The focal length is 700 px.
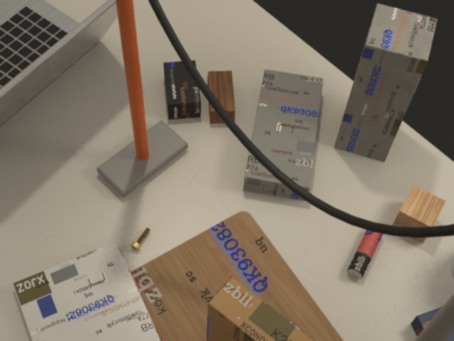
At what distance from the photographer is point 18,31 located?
40.87 inches

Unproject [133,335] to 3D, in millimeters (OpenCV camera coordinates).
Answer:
(-108, 190, 800)

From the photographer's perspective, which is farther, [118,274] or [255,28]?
[255,28]

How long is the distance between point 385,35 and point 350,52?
134.1cm

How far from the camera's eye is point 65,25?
3.441ft

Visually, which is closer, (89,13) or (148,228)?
(148,228)

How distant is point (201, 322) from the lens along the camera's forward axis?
0.822 metres

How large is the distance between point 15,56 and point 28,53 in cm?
1.9

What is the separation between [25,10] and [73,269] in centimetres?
44.3

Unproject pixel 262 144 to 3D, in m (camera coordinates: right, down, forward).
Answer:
(0.047, -0.034, 0.920)

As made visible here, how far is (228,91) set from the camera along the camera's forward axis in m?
0.974

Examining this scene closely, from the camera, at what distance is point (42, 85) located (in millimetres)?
962

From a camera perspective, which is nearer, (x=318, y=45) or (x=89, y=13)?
(x=89, y=13)

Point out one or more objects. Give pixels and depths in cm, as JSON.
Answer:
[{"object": "block", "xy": [419, 210], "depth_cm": 86.6}, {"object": "box", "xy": [385, 81], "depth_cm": 82.4}]

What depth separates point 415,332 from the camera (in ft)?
2.715

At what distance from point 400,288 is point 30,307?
44.7 cm

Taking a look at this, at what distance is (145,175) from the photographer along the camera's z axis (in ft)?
2.986

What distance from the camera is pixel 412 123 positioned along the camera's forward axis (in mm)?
1973
